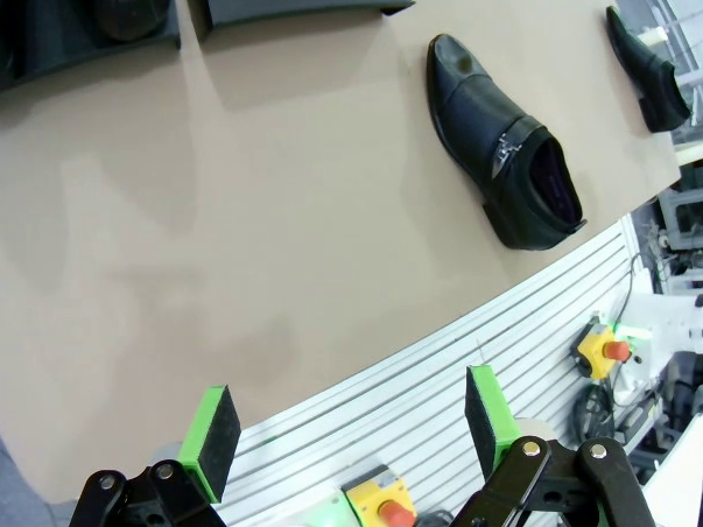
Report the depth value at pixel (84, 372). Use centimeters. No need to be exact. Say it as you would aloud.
thirty-one centimetres
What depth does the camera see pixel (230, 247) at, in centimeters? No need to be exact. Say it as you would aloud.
thirty-seven centimetres
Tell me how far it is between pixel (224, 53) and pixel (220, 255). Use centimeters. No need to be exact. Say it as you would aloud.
twenty centimetres
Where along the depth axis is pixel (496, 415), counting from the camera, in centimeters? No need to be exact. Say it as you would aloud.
eleven centimetres
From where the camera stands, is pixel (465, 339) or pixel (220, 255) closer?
pixel (220, 255)
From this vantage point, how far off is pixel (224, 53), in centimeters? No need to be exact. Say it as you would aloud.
thirty-seven centimetres
